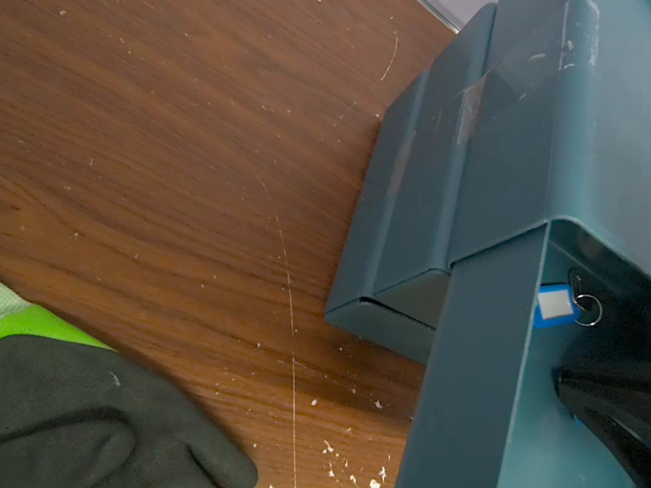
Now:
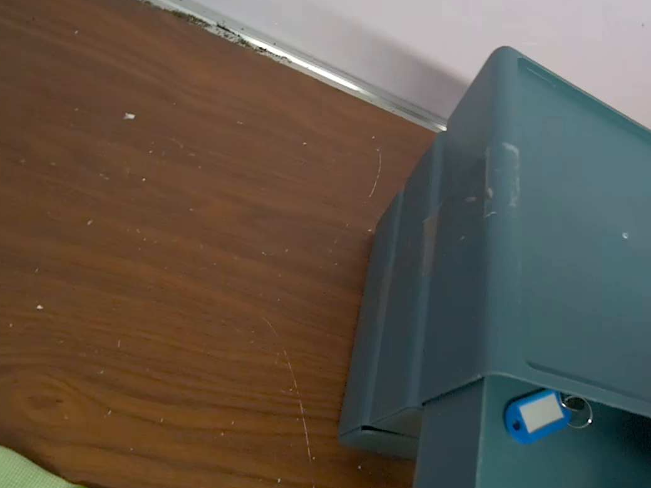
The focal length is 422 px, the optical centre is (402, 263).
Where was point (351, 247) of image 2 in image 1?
[356, 128]
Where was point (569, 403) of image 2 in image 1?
[580, 301]
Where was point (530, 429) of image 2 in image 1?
[544, 316]
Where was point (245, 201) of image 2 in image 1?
[249, 46]
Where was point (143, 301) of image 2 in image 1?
[123, 123]
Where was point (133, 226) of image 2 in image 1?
[117, 35]
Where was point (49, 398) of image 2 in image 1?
[3, 202]
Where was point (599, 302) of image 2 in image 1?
[649, 192]
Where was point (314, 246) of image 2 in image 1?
[318, 116]
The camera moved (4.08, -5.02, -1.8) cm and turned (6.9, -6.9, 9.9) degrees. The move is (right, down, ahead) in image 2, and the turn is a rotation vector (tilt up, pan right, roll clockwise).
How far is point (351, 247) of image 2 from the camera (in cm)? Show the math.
Same point in image 1: (356, 128)
Lens distortion: small, but non-square pixels can throw off triangulation
Estimated depth ~ 42.8 cm
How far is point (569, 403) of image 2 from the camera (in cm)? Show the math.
Same point in image 1: (580, 301)
Lens distortion: small, but non-square pixels can throw off triangulation
Estimated depth ~ 25.8 cm
